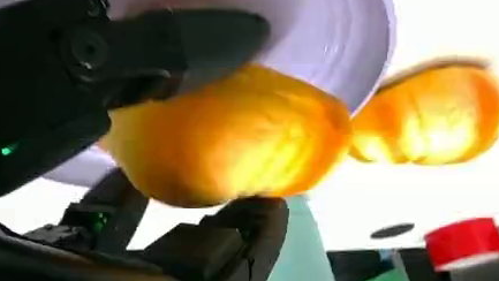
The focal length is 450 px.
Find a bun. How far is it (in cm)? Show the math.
Position in the image: (430, 113)
Edge pixels: (427, 65), (427, 165)
Size in the image = 165 - 65 = 100 px
Physical size ≈ 6.1 cm
Distance from the camera = focal length × physical size / size in the image = 450 × 6.1 / 100 = 27.4 cm
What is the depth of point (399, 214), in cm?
53.0
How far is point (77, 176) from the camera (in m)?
0.268
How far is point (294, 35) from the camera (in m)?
0.207
